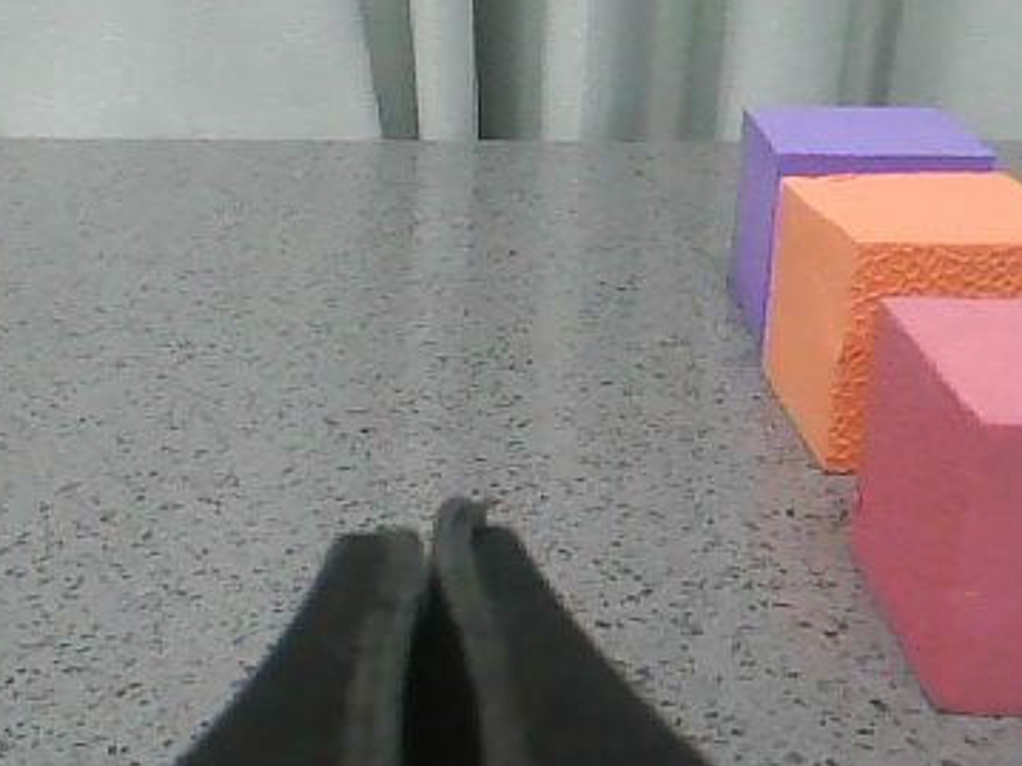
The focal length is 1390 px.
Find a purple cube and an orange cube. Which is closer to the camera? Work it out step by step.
Purple cube: at (789, 140), depth ≈ 41.3 cm
Orange cube: at (864, 240), depth ≈ 32.5 cm
Depths: 32.5 < 41.3
Closer to the camera: orange cube
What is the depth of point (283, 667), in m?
0.093
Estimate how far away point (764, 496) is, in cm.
33.3
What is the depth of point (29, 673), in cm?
26.9
